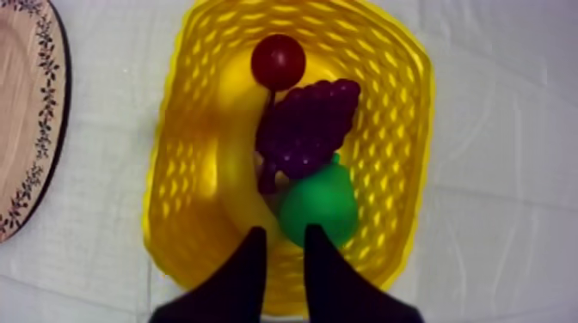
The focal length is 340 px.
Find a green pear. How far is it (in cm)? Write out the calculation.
Pixel: (320, 204)
Edge pixels: (286, 236), (353, 191)
Span in the image = √((353 − 286)² + (236 − 191)²) = 81 px
Actual span ≈ 6.4 cm
Distance from the camera = focal length × actual span / span in the image = 340 × 6.4 / 81 = 26.9 cm
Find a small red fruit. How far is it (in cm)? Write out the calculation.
Pixel: (278, 57)
Edge pixels: (278, 34), (278, 91)
Span in the image = 91 − 34 = 57 px
Actual span ≈ 4.8 cm
Distance from the camera = focal length × actual span / span in the image = 340 × 4.8 / 57 = 28.6 cm
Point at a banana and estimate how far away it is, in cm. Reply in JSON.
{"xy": [235, 146], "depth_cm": 27.1}
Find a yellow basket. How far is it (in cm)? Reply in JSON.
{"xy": [405, 112], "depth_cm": 25.2}
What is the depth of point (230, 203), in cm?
26.7
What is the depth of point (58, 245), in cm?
25.5
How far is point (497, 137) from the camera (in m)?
0.347
